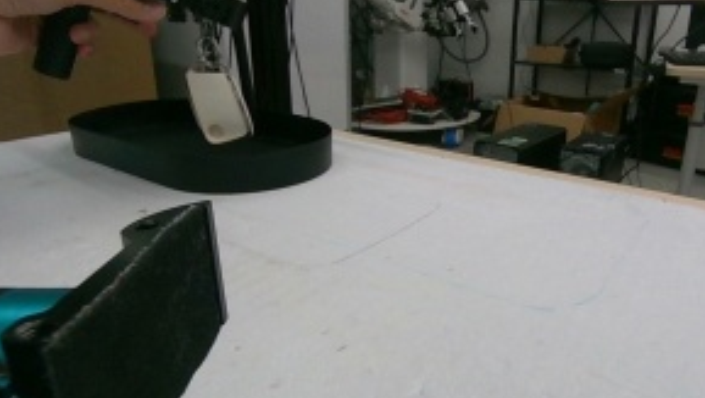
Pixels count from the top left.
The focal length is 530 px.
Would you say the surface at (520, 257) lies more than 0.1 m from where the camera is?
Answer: Yes
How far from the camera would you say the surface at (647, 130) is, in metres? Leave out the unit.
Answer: 2.457
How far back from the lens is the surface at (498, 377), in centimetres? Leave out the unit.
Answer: 20.4
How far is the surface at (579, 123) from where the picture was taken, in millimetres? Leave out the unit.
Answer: 2206
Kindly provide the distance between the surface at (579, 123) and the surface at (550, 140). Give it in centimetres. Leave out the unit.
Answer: 59.0
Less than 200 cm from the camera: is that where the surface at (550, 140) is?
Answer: Yes
